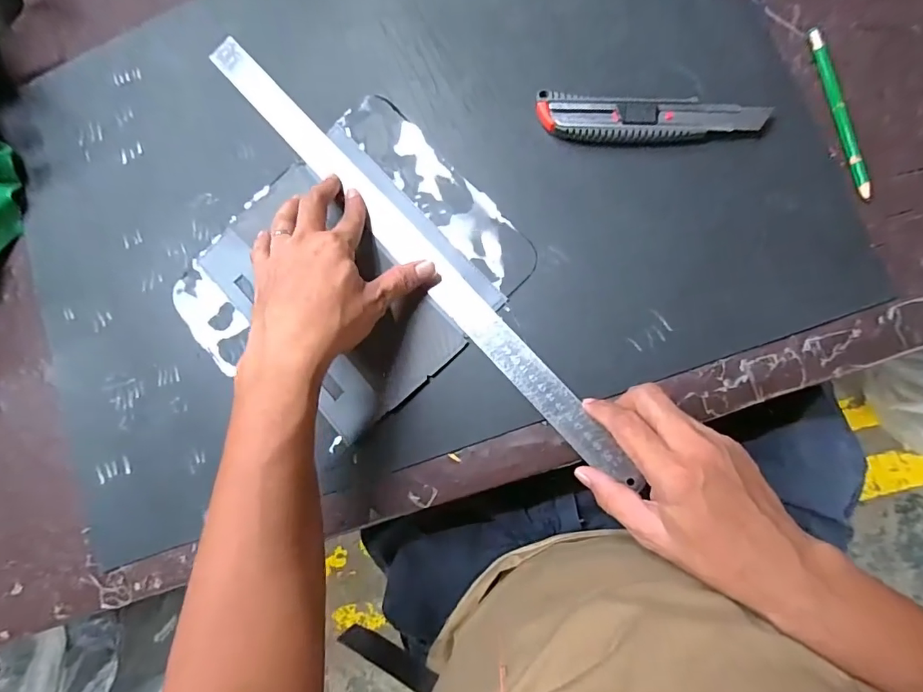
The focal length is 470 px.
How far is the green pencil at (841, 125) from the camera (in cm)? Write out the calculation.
Opposite edges: (812, 27), (868, 200)
Real size across the line of sight ≈ 13.6 cm
Size in pixels = √((868 − 812)² + (200 − 27)²) = 182 px
Distance = focal length × real size / size in pixels = 470 × 13.6 / 182 = 35.1 cm
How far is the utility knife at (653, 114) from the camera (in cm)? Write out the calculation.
Opposite edges: (535, 114), (766, 124)
Real size across the line of sight ≈ 18.0 cm
Size in pixels = √((766 − 535)² + (124 − 114)²) = 231 px
Distance = focal length × real size / size in pixels = 470 × 18.0 / 231 = 36.6 cm
